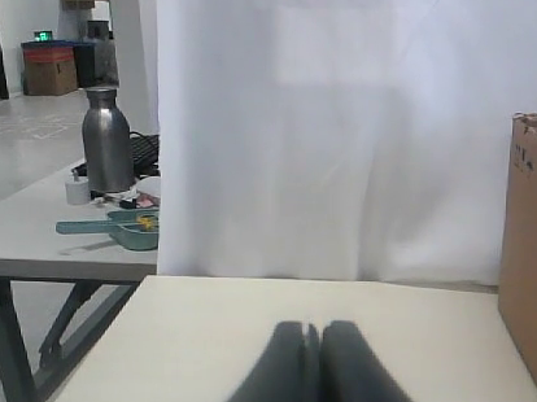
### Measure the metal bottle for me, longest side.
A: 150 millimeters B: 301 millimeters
A

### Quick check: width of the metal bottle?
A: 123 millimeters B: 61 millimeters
B

